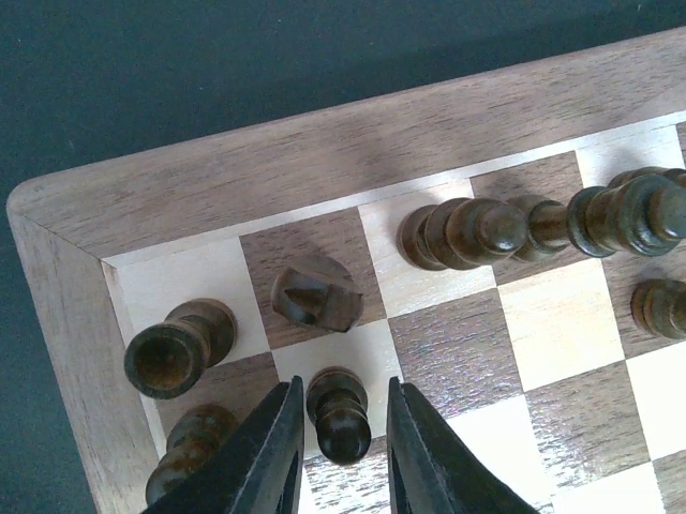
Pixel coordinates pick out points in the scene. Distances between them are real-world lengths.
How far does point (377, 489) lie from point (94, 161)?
122 millimetres

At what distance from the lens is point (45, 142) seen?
122mm

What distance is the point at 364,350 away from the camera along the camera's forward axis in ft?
0.353

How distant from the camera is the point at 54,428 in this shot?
12.4cm

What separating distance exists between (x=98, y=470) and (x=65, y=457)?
3.4 cm

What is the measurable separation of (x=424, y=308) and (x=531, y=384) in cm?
3.6

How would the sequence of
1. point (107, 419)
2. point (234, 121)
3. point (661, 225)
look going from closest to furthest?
1. point (661, 225)
2. point (107, 419)
3. point (234, 121)

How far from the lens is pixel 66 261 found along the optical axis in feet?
0.328

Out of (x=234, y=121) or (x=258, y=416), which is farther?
(x=234, y=121)

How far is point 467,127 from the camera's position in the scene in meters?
0.109

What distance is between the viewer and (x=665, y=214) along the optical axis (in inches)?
2.52

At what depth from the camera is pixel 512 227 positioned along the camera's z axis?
67 millimetres

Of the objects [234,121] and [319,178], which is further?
[234,121]

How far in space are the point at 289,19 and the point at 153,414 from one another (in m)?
0.119

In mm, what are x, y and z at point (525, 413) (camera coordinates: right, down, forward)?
(49, 41, 112)

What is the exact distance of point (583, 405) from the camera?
11.3 cm

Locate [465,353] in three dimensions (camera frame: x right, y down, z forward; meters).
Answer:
(0.032, 0.025, 0.110)

